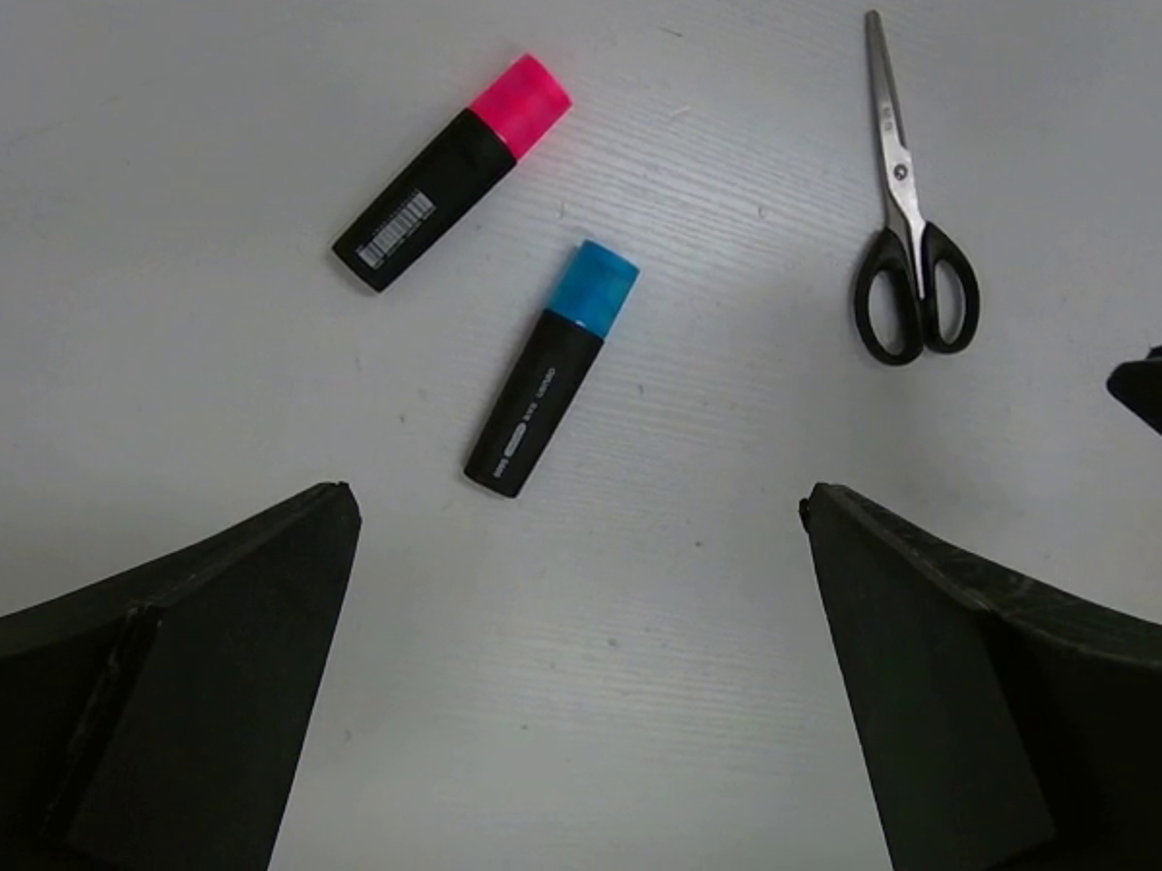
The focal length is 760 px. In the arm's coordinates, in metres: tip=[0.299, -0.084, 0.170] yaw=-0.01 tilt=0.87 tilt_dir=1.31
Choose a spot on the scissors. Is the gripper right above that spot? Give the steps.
Scissors: pixel (908, 249)
Going straight down, the gripper lands at: (490, 438)
Gap right in the image ≈ 0.191 m
Gap up in the image ≈ 0.079 m
Image right, in the arm's axes = (cos(yaw), sin(yaw)) = (cos(-0.01), sin(-0.01)) = (1.000, -0.010)
Image up, in the arm's axes = (-sin(yaw), cos(yaw)) = (0.010, 1.000)
Move = gap right × image right + gap up × image up = 0.191 × (1.000, -0.010) + 0.079 × (0.010, 1.000) = (0.192, 0.077) m
Target = tip + move = (0.299, -0.084) + (0.192, 0.077) = (0.491, -0.007) m
Distance to move = √(0.192² + 0.077²) = 0.207 m
Lined up (within 0.02 m)? 0.207 ≥ 0.02, so no
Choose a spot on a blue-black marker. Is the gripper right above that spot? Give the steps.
Blue-black marker: pixel (586, 303)
Going straight down, the gripper lands at: (490, 438)
Gap right in the image ≈ 0.037 m
Gap up in the image ≈ 0.051 m
Image right, in the arm's axes = (cos(yaw), sin(yaw)) = (cos(-0.01), sin(-0.01)) = (1.000, -0.010)
Image up, in the arm's axes = (-sin(yaw), cos(yaw)) = (0.010, 1.000)
Move = gap right × image right + gap up × image up = 0.037 × (1.000, -0.010) + 0.051 × (0.010, 1.000) = (0.038, 0.051) m
Target = tip + move = (0.299, -0.084) + (0.038, 0.051) = (0.337, -0.033) m
Distance to move = √(0.038² + 0.051²) = 0.064 m
Lined up (within 0.02 m)? 0.064 ≥ 0.02, so no
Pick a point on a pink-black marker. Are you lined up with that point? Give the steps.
Pink-black marker: pixel (491, 134)
Going straight down, the gripper lands at: (490, 438)
Gap right in the image ≈ 0.002 m
Gap up in the image ≈ 0.113 m
Image right, in the arm's axes = (cos(yaw), sin(yaw)) = (cos(-0.01), sin(-0.01)) = (1.000, -0.010)
Image up, in the arm's axes = (-sin(yaw), cos(yaw)) = (0.010, 1.000)
Move = gap right × image right + gap up × image up = 0.002 × (1.000, -0.010) + 0.113 × (0.010, 1.000) = (0.003, 0.113) m
Target = tip + move = (0.299, -0.084) + (0.003, 0.113) = (0.302, 0.029) m
Distance to move = √(0.003² + 0.113²) = 0.113 m
Lined up (within 0.02 m)? 0.113 ≥ 0.02, so no
